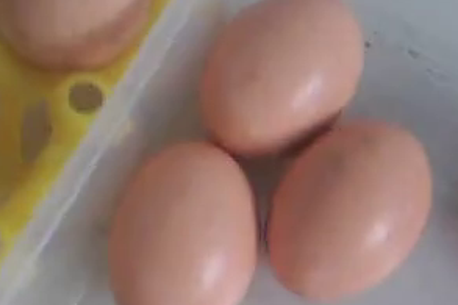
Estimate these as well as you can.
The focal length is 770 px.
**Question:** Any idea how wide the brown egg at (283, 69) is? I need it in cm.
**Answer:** 5.4 cm

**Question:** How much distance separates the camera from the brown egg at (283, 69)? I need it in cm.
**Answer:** 21.6 cm

